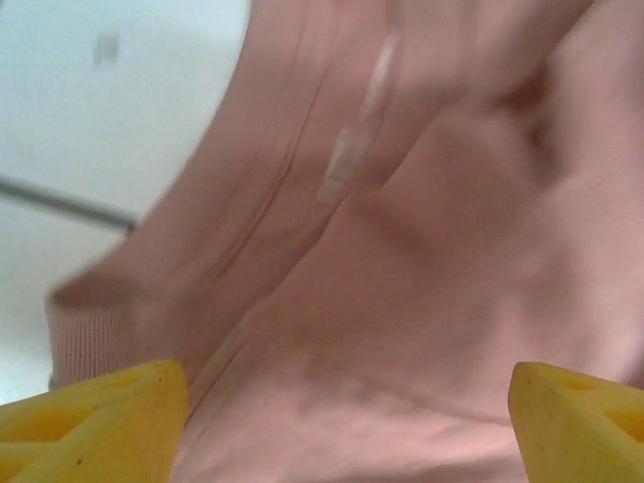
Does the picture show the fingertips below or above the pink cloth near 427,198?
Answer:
below
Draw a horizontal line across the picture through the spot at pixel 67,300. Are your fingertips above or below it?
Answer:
below
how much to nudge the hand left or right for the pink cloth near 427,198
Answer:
2.5 centimetres right
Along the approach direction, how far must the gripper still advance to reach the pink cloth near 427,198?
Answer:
5.6 centimetres
